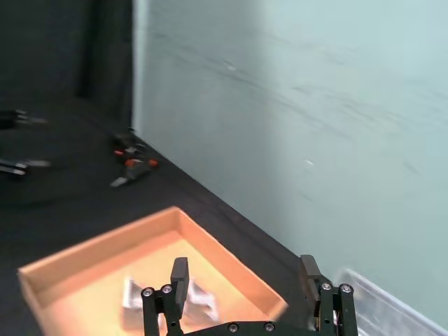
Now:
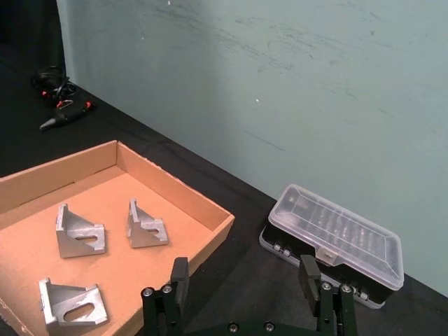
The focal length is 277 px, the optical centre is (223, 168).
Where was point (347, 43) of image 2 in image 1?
[409, 118]
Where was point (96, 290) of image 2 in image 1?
out of view
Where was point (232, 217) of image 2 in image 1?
[285, 304]
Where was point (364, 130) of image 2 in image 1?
[426, 206]
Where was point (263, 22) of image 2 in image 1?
[321, 91]
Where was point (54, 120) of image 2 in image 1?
[123, 179]
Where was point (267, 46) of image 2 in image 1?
[324, 113]
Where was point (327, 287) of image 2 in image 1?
on the gripper
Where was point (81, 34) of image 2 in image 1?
[150, 88]
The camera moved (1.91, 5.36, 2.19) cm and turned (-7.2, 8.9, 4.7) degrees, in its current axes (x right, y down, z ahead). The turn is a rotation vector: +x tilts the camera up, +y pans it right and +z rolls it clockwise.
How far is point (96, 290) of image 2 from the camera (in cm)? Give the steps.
Same point in image 1: out of view, so can't triangulate
Depth ≈ 23.8 cm
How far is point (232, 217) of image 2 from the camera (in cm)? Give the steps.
Same point in image 1: (285, 304)
Lens distortion: small
Without the rotation = (285, 304) rotated by (7.2, -8.9, -4.7) degrees = (248, 257)
Disparity in y = 257 - 217 = 40 px
Pixels from centre = 257 - 168 = 89 px
Depth = (focal length × move down - pixels from centre × move ahead) / disparity = (277 × 5.36 - 89 × 2.19) / 40 = (1484.72 - 194.91) / 40 = 1289.81 / 40 = 32.2 cm
